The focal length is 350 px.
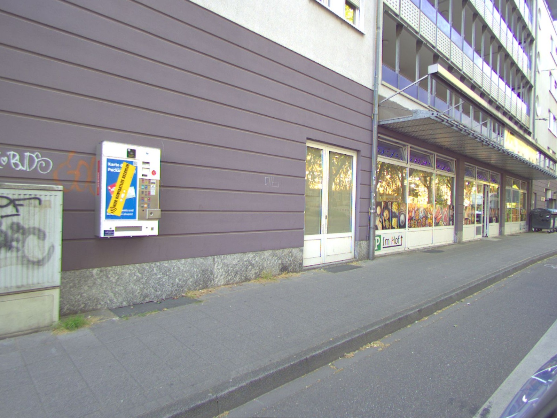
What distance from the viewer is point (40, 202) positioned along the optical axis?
10.6ft

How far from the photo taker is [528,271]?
8.54 m

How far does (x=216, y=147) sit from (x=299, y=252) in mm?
2551

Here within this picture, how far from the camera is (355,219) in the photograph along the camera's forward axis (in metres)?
8.05

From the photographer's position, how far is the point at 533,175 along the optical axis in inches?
826

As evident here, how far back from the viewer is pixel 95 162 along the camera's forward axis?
153 inches

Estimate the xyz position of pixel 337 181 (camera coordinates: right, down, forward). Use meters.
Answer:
(1.27, -0.58, 7.56)

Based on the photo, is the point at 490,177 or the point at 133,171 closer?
the point at 133,171

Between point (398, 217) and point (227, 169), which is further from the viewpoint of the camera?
point (398, 217)

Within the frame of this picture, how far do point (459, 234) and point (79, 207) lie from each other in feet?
41.5

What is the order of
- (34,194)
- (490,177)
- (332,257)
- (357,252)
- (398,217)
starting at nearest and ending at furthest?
(34,194)
(332,257)
(357,252)
(398,217)
(490,177)

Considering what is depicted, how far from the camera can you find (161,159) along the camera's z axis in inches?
176

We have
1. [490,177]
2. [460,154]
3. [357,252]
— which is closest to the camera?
[357,252]

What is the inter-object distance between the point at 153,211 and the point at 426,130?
7904 millimetres

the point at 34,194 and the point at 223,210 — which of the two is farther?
the point at 223,210

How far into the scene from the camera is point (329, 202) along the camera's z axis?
737 cm

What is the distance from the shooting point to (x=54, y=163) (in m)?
3.61

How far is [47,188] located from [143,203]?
1.00m

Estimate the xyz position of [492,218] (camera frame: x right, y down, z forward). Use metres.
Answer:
(9.71, 0.43, 16.11)

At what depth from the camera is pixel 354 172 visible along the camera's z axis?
7.91 metres

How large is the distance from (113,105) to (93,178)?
2.91ft

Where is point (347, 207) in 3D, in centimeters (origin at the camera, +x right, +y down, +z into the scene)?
(156, -4, 788)

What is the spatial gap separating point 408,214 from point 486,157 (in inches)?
255
